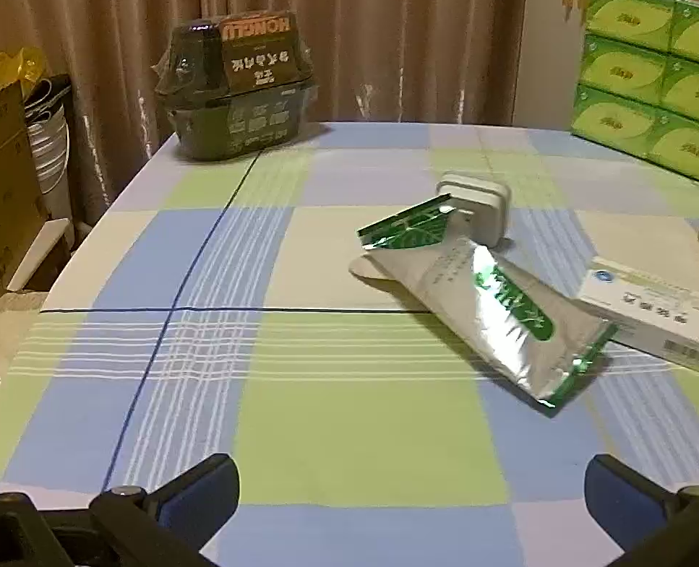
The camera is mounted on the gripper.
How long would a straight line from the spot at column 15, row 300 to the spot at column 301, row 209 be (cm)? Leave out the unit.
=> 70.4
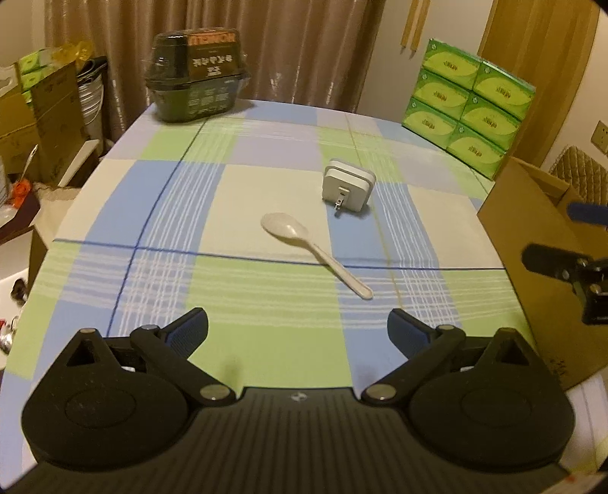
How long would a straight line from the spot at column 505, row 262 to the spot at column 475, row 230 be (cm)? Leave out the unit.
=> 7.5
